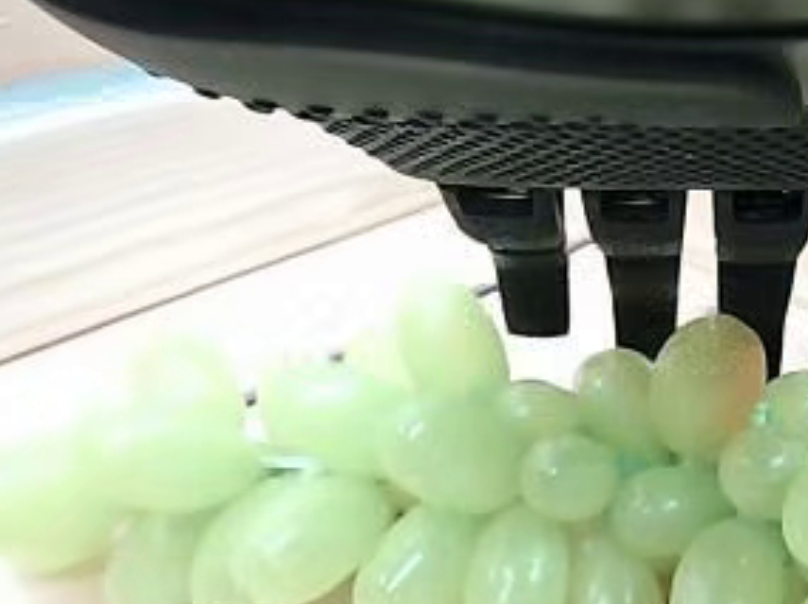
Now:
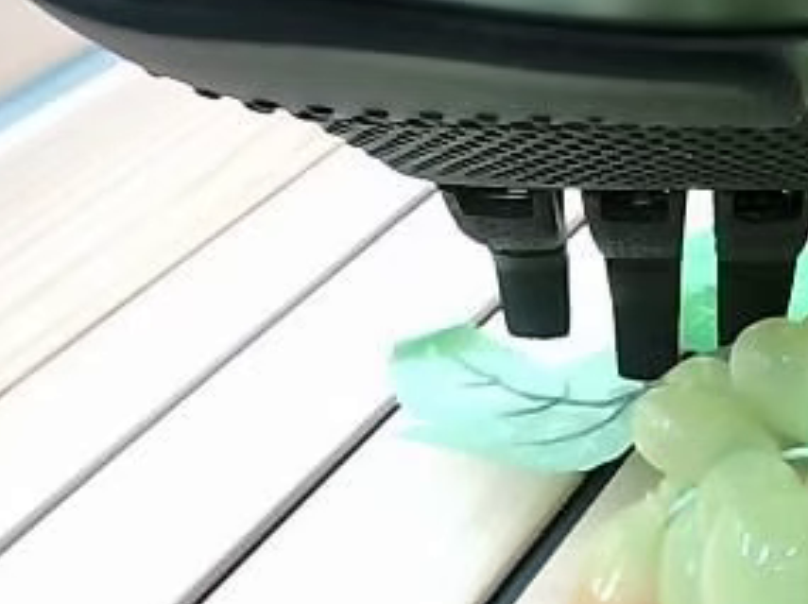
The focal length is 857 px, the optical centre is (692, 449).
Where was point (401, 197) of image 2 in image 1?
[466, 288]
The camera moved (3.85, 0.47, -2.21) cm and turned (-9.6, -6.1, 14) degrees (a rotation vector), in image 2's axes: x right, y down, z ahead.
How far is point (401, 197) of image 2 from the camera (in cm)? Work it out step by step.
Match in image 1: (466, 288)
Lens distortion: small
Without the rotation = (466, 288) rotated by (9.6, 6.1, -14) degrees = (503, 191)
Parallax in x = 503 - 401 = 102 px
Pixels from centre = 503 - 692 = -189 px
Depth = (focal length * move right - pixels from centre * move ahead) / parallax = (857 * 3.85 - (-189) * (-2.21)) / 102 = (3299.45 - 417.69) / 102 = 2881.76 / 102 = 28.3 cm
